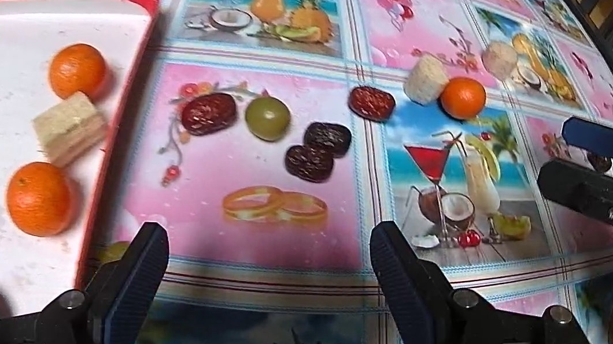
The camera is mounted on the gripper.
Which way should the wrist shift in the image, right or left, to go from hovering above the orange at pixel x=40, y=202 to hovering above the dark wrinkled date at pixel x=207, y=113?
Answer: Right
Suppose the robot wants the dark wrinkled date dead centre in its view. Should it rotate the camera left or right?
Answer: Left
